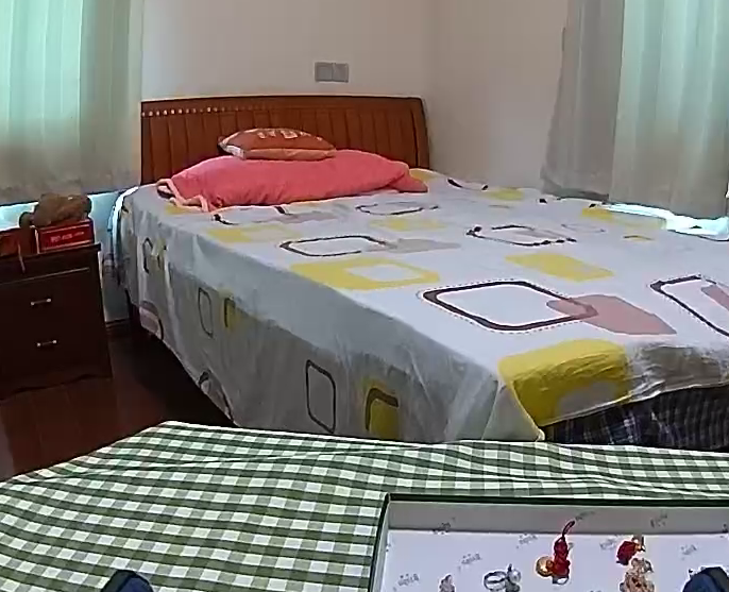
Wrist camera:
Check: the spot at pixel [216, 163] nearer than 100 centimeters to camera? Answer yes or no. No.
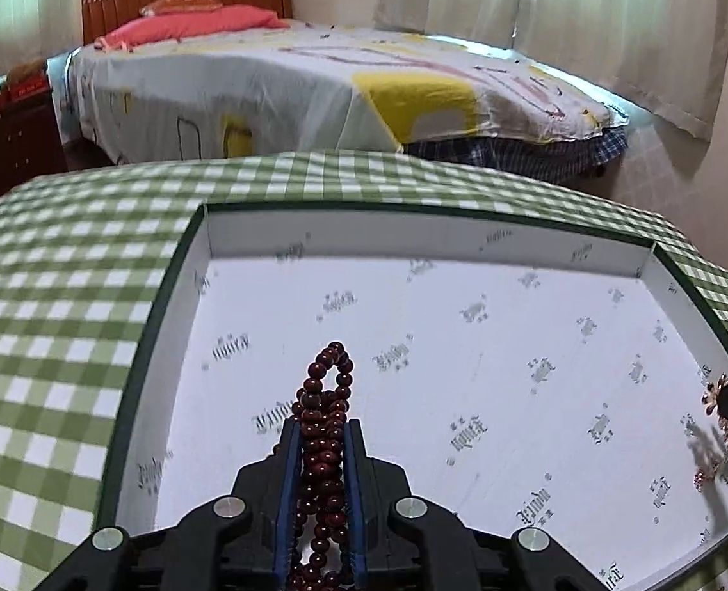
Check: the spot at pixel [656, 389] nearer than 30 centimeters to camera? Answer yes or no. Yes.
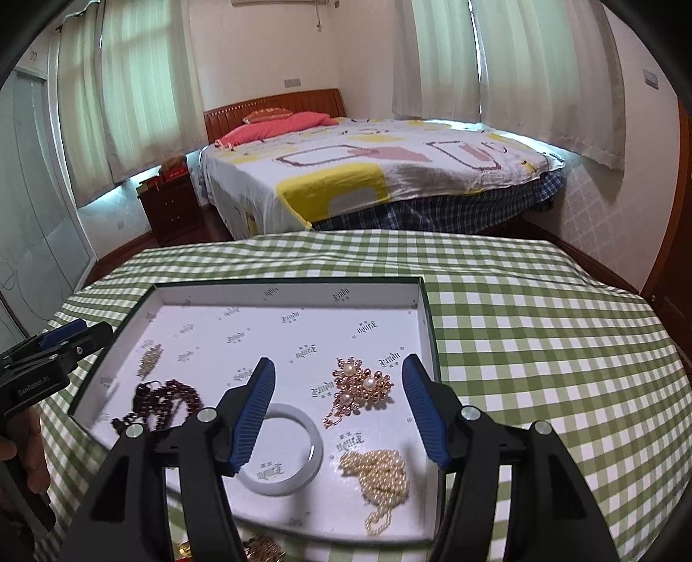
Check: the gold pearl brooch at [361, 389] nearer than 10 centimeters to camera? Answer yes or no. No.
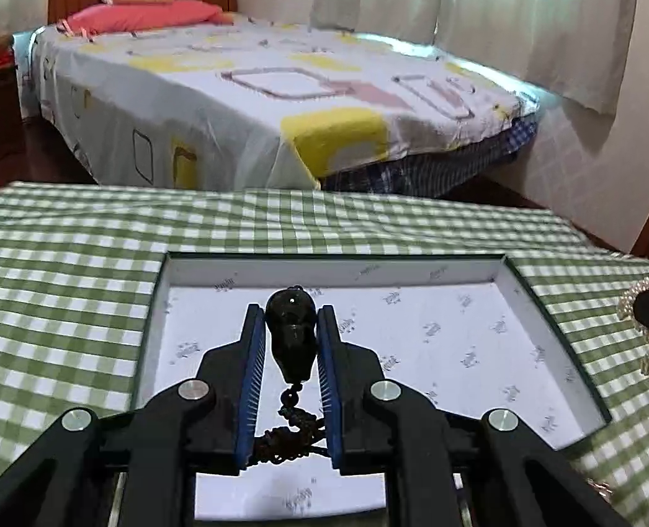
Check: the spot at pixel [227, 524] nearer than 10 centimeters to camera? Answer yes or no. No.
